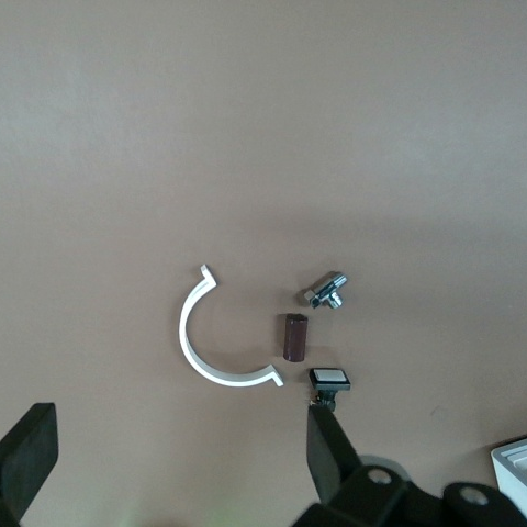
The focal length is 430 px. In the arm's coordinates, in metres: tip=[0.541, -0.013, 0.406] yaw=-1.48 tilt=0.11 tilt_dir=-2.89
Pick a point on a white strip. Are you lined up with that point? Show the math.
White strip: at (228, 379)
Where the gripper would land: (195, 254)
Gap right in the picture ≈ 0.042 m
Gap up in the picture ≈ -0.176 m
Picture right, in the arm's axes = (cos(yaw), sin(yaw)) = (cos(-1.48), sin(-1.48)) = (0.091, -0.996)
Picture up, in the arm's axes = (-sin(yaw), cos(yaw)) = (0.996, 0.091)
Move = gap right × picture right + gap up × picture up = 0.042 × (0.091, -0.996) + (-0.176) × (0.996, 0.091) = (-0.171, -0.058) m
Target = tip + move = (0.541, -0.013) + (-0.171, -0.058) = (0.370, -0.071) m
Length of the move = √((-0.171)² + (-0.058)²) = 0.181 m
Lined up (within 0.02 m)? 0.181 ≥ 0.02, so no
